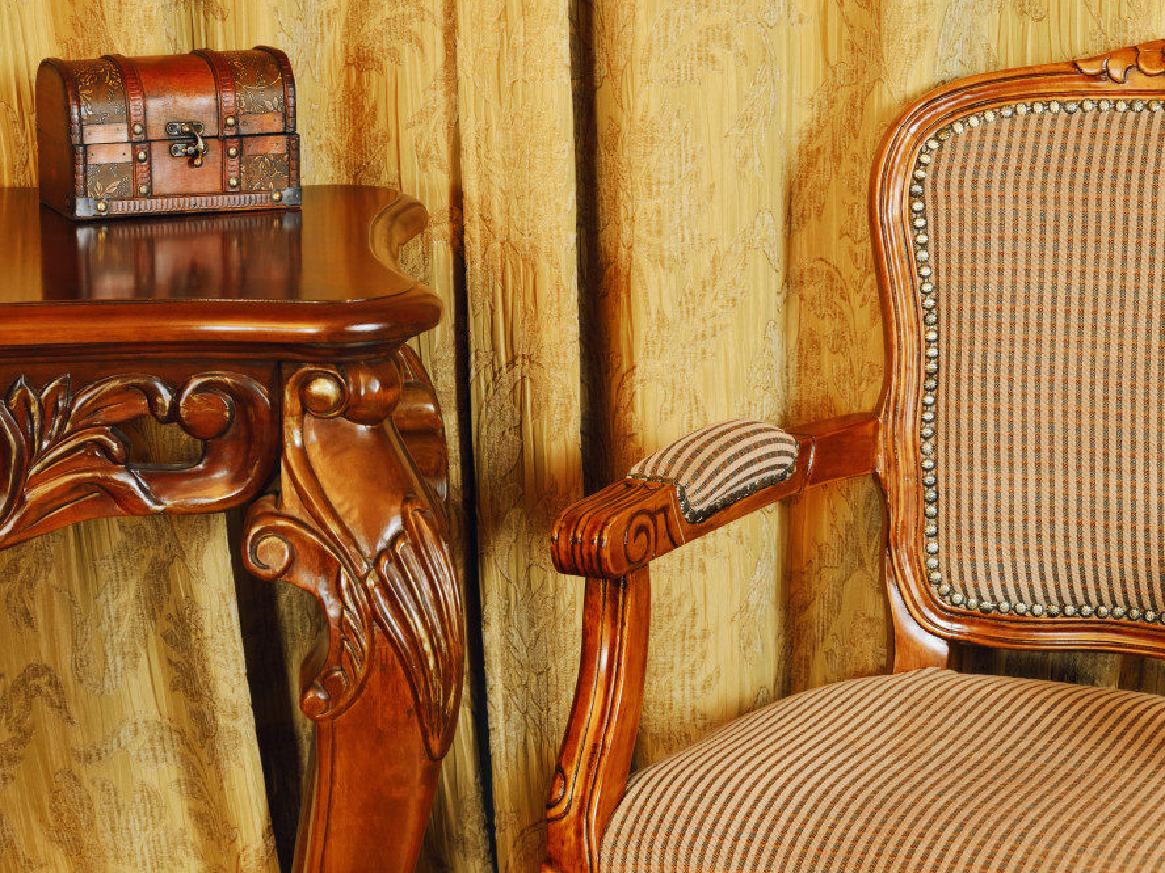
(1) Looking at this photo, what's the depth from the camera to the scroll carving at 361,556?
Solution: 1.61 m
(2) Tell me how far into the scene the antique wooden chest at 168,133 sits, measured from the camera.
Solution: 1.96 m
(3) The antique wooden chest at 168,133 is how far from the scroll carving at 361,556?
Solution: 0.56 m
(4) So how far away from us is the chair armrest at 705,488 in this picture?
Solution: 1.78 m
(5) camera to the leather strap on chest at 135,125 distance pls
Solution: 1.94 m
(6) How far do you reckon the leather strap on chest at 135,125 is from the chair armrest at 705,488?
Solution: 0.65 m
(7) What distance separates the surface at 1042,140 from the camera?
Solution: 1.96 m
